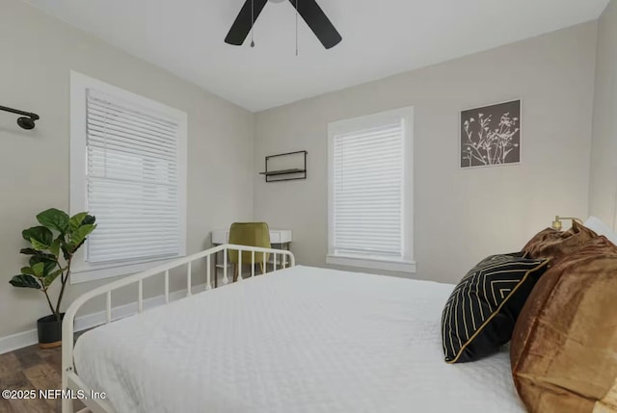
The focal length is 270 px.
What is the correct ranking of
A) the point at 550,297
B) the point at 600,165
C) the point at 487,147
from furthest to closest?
the point at 487,147 → the point at 600,165 → the point at 550,297

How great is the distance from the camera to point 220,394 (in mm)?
710

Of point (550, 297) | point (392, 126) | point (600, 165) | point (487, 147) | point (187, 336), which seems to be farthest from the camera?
point (392, 126)

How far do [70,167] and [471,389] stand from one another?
3.03 meters

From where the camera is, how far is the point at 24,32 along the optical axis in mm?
2094

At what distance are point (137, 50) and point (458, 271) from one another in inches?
148

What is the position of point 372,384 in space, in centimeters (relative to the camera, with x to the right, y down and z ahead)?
(17, 47, 73)

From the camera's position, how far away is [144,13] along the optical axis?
2.15m

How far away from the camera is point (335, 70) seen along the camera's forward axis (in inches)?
115

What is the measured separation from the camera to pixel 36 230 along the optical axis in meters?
2.01

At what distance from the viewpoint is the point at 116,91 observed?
2.61 m

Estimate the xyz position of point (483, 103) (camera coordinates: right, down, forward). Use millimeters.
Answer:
(1611, -950, 2531)

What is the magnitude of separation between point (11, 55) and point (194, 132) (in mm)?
1543

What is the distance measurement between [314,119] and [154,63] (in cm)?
185

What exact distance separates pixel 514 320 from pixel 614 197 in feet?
5.21

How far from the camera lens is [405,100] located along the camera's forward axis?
115 inches

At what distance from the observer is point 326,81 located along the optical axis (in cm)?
316

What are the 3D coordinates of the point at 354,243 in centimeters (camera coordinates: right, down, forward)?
(54, 43, 324)

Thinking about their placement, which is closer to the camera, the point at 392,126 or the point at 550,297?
the point at 550,297

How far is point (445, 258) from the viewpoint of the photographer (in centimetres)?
271

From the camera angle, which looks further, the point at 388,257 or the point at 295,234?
the point at 295,234

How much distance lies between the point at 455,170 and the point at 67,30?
12.0 feet

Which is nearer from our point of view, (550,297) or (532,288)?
(550,297)
